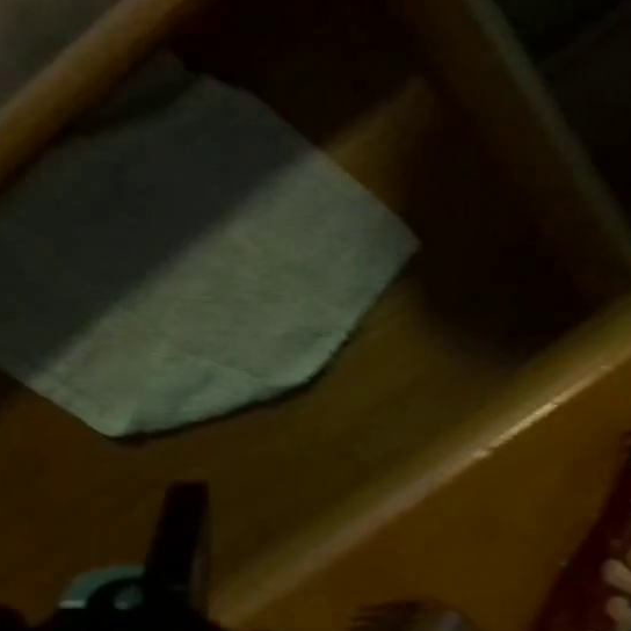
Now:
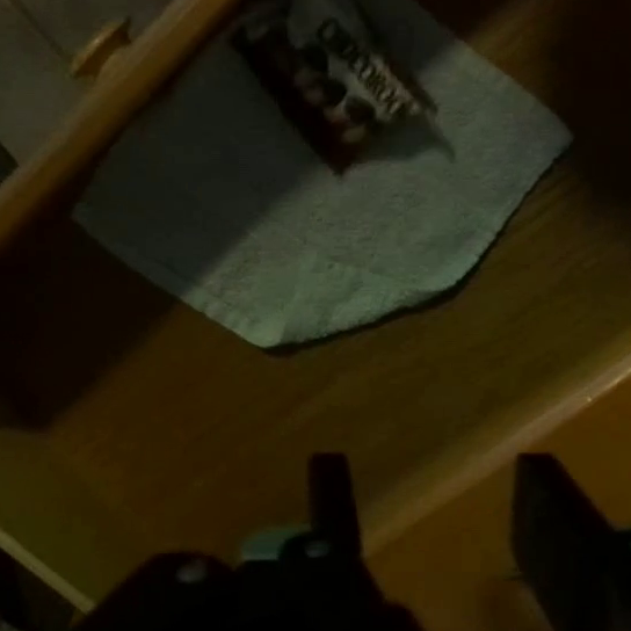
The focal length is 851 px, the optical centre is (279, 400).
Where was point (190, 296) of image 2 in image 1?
[36, 381]
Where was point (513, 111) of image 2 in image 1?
[364, 219]
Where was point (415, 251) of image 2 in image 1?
[269, 347]
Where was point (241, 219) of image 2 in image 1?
[93, 306]
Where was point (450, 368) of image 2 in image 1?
[303, 465]
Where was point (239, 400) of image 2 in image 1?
[85, 492]
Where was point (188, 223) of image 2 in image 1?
[37, 307]
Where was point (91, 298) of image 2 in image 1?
out of view
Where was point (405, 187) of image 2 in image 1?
[259, 284]
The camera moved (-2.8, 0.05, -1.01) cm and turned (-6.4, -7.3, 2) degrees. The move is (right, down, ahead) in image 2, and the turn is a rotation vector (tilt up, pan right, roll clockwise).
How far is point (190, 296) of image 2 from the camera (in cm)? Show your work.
Match in image 1: (36, 381)
Lens distortion: small
With the camera's turn undone = (36, 381) rotated by (6.4, 7.3, -2) degrees = (146, 294)
Parallax in x = 146 − 190 = -44 px
Pixels from centre = 146 − 279 = -133 px
Depth = (focal length × move right − pixels from centre × move ahead) ÷ parallax = (851 × (-2.8) − (-133) × (-1.01)) ÷ (-44) = (-2382.8 − 134.33) ÷ (-44) = -2517.13 ÷ (-44) = 57.2 cm
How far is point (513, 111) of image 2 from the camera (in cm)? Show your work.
Match in image 1: (364, 219)
Lens distortion: small
With the camera's turn undone = (364, 219) rotated by (6.4, 7.3, -2) degrees = (472, 107)
Parallax in x = 472 − 513 = -41 px
Pixels from centre = 472 − 279 = 193 px
Depth = (focal length × move right − pixels from centre × move ahead) ÷ parallax = (851 × (-2.8) − 193 × (-1.01)) ÷ (-41) = (-2382.8 − (-194.93)) ÷ (-41) = -2187.87 ÷ (-41) = 53.4 cm
